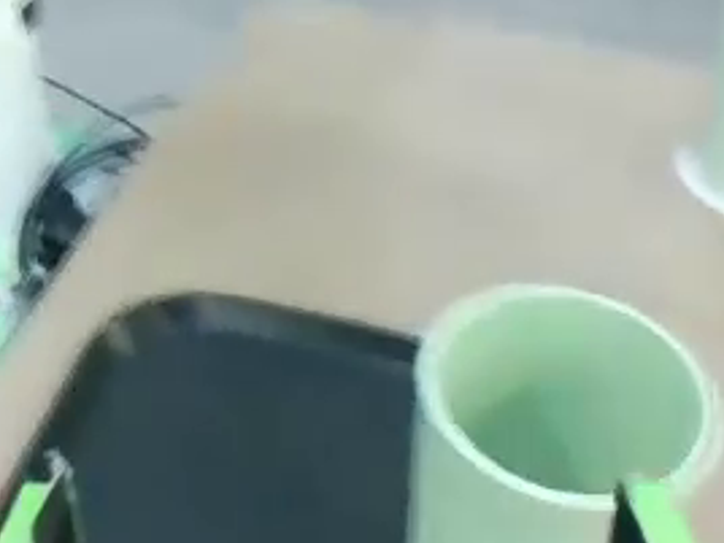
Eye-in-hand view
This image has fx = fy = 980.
Operator: Can you estimate how far the spot at pixel (58, 325) is from the spot at pixel (538, 293)? Give it in centimeters. A rough figure will do.
Robot: Roughly 29cm in a straight line.
Operator: In terms of distance from the camera, by what margin does the spot at pixel (74, 17) exceed the spot at pixel (58, 325)? Give it in centimeters. A rough figure will do.
Robot: 223cm farther.
Operator: For this image, determine the depth of the spot at pixel (503, 325). Give it in centimeters. A rough figure will do.
Robot: Its depth is about 31cm.
Operator: Okay, the spot at pixel (538, 293) versus the spot at pixel (249, 285): which one's closer to the camera?
Robot: The spot at pixel (538, 293) is closest.
Operator: Checking: how far is the spot at pixel (93, 247) from my camera right now? Give it in centimeters. A rough figure will do.
Robot: It's about 55cm away.
